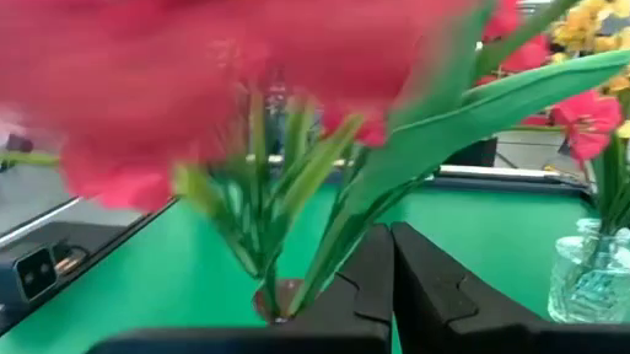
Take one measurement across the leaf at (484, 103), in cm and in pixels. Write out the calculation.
Actual size ≈ 1.3 cm
Edge pixels: (476, 87), (499, 129)
Size in pixels = sqrt((499 - 476)^2 + (129 - 87)^2) = 48 px
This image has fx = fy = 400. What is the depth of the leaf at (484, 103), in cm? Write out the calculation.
Distance from the camera = focal length * actual size / size in pixels = 400 * 1.3 / 48 = 10.8 cm
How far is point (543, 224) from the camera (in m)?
0.642
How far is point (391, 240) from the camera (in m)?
0.092
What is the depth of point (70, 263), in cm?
45.5
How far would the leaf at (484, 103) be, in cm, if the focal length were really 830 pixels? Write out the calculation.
Distance from the camera = focal length * actual size / size in pixels = 830 * 1.3 / 48 = 22.5 cm
